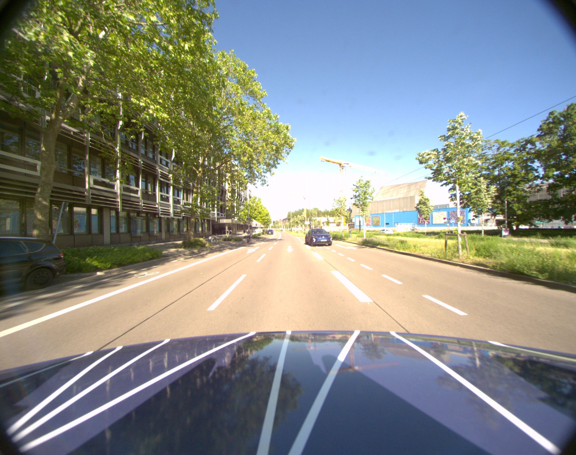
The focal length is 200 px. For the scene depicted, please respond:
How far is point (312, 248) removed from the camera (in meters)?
17.0

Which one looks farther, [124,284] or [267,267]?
[267,267]

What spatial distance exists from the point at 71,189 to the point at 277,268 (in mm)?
14496

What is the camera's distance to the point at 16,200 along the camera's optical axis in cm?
1114

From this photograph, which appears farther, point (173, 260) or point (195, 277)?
point (173, 260)

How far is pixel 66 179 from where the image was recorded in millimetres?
13520

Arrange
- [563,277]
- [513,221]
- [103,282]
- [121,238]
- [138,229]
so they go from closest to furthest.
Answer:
[563,277], [103,282], [121,238], [138,229], [513,221]

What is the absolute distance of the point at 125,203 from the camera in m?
17.0

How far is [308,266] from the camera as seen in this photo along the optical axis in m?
9.02

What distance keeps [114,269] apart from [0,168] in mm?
7728

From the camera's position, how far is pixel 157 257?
1160 cm

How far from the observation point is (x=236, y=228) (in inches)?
2270

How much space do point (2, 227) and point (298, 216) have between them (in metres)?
57.5

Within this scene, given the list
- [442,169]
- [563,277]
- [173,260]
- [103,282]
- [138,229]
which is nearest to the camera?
[563,277]

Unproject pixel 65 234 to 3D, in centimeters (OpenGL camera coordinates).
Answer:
(-1506, -29, -1365)

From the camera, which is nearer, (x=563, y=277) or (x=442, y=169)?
(x=563, y=277)

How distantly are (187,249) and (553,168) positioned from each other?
41747 millimetres

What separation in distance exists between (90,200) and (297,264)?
1537 centimetres

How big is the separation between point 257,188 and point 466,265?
15871 millimetres

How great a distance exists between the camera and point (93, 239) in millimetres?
15342

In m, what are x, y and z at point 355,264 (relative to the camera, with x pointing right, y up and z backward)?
(2.96, -1.54, -8.99)

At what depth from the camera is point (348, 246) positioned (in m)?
16.6

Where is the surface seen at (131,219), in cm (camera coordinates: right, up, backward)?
(-1486, 95, -1907)
